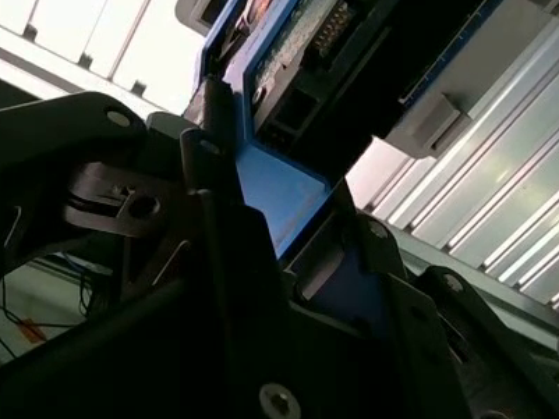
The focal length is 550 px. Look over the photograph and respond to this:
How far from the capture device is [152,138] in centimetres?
11.2

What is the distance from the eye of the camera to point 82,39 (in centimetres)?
34.9

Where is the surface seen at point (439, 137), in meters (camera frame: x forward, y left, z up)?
(0.378, -0.106, 0.049)

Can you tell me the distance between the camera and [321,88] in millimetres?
125

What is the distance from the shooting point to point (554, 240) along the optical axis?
0.469 m

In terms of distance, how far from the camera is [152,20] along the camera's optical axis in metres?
0.345

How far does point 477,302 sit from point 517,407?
24mm

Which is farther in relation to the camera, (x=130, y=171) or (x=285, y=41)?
(x=285, y=41)

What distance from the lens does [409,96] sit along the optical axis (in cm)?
12.5

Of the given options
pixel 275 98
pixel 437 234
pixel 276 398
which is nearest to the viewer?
pixel 276 398

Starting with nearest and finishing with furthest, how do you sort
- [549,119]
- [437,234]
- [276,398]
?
[276,398], [549,119], [437,234]

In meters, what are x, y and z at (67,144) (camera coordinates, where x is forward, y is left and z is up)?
(0.092, 0.037, 0.011)

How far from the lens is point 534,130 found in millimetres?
409

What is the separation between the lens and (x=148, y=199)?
0.352 ft

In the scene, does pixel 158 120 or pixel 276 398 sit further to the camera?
pixel 158 120

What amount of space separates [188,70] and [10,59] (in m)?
0.122

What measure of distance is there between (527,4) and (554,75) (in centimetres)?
6.1

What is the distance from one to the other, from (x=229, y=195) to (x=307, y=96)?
1.45 inches

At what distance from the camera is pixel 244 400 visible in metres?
0.065

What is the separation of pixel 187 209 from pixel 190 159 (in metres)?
0.014

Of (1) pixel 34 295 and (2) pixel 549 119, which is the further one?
(1) pixel 34 295

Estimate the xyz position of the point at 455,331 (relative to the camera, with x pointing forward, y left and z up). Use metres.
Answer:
(0.117, -0.035, -0.025)

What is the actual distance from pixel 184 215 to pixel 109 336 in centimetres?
3.2
